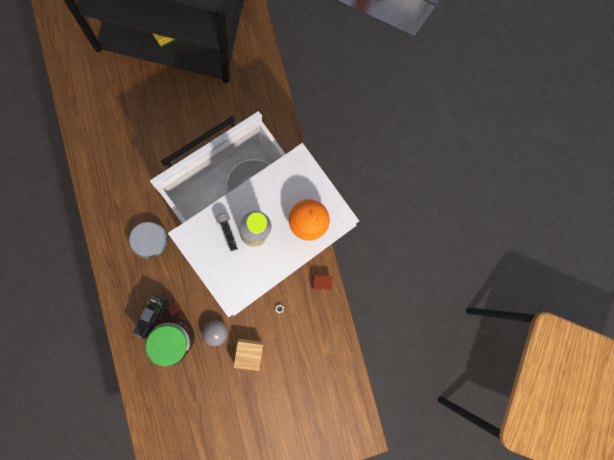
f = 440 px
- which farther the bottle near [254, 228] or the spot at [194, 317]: The spot at [194, 317]
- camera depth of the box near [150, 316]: 940 millimetres
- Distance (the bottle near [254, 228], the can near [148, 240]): 445 millimetres
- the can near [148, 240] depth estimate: 993 millimetres
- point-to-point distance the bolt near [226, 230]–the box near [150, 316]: 321 millimetres
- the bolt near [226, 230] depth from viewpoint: 768 millimetres
